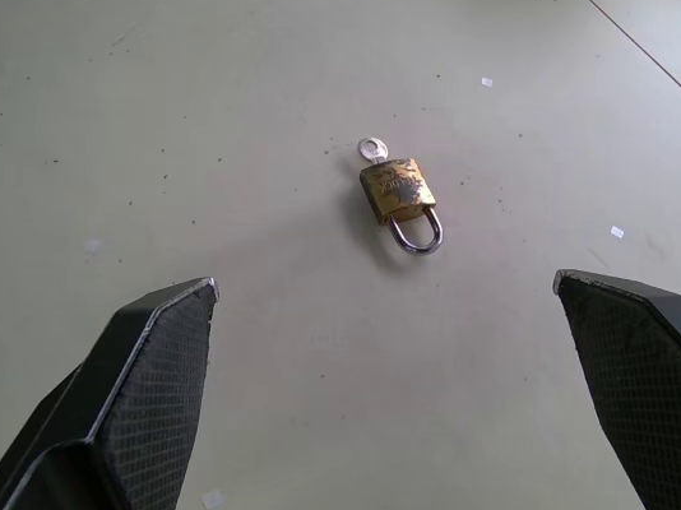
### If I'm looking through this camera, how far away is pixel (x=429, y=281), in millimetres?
Approximately 173 mm.

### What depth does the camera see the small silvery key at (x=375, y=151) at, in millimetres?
It's about 199 mm away.

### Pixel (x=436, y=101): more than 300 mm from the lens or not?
No.

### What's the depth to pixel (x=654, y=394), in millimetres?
70 mm, roughly.

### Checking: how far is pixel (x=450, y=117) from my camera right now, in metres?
0.216 m.

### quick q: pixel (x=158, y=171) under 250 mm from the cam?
Yes.

